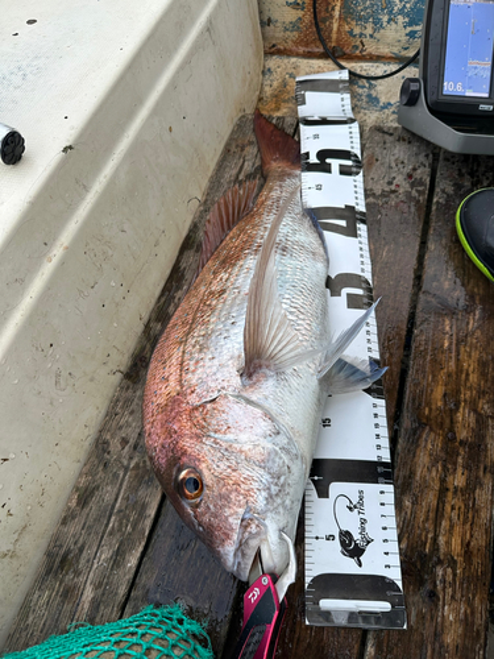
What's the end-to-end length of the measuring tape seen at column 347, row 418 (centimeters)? 70.0 centimeters
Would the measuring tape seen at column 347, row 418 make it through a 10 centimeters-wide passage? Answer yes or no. yes
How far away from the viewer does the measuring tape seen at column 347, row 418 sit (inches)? 30.0 inches
